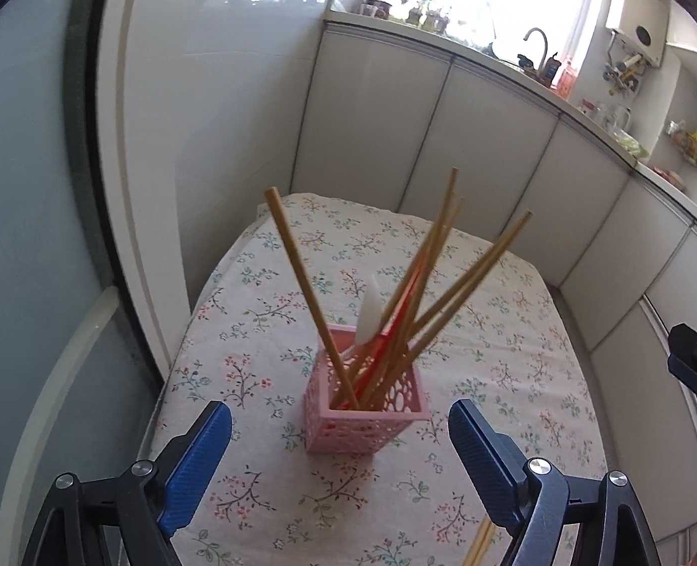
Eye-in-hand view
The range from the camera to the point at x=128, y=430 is 0.195 m.
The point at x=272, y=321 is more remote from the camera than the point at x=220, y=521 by 0.173 m.
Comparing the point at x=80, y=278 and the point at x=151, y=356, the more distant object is the point at x=151, y=356.
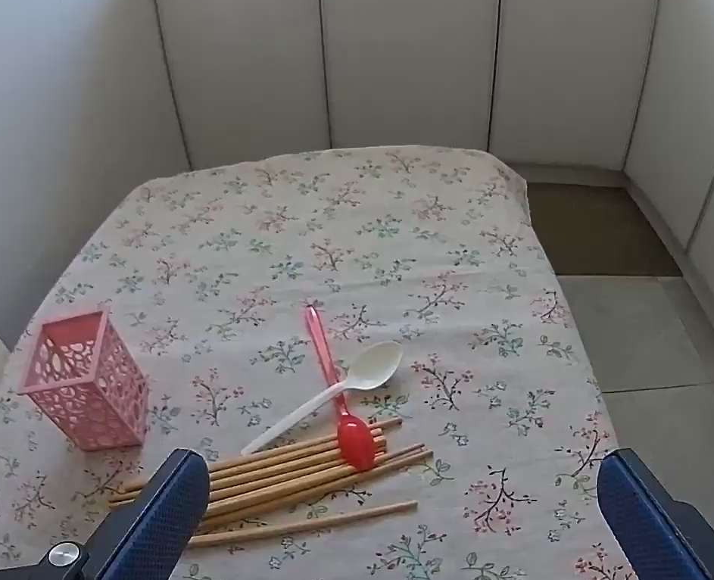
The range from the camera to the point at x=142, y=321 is 0.476 m.
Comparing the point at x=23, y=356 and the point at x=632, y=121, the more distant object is the point at x=632, y=121.
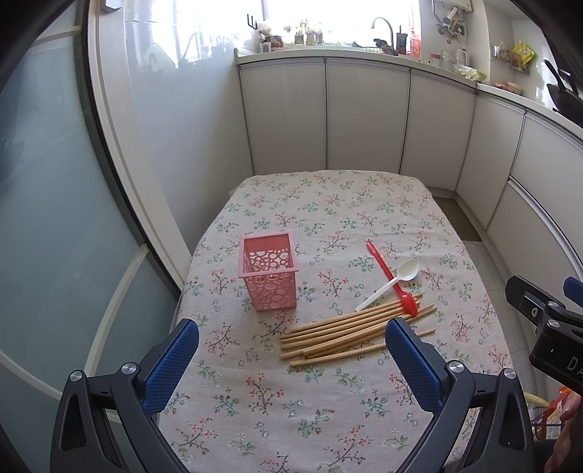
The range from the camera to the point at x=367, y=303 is 0.349 m.
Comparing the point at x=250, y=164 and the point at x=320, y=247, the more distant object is the point at x=250, y=164.
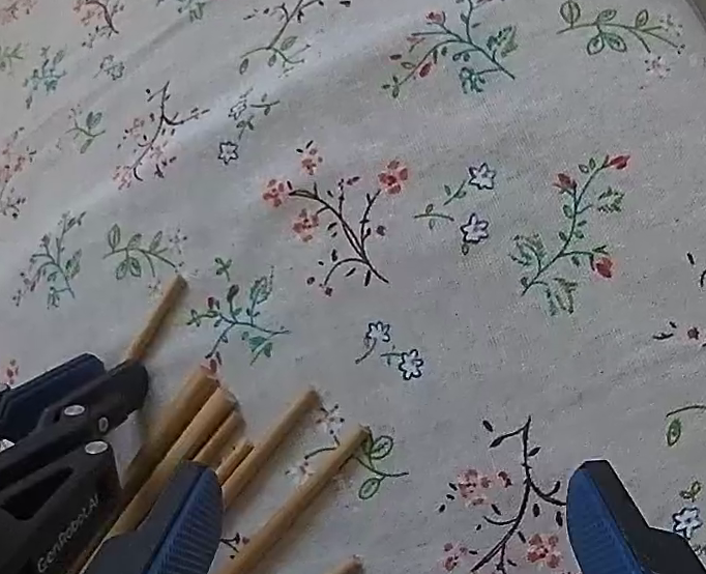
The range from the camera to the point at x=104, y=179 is 0.279 m.
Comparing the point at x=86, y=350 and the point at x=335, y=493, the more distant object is the point at x=86, y=350.
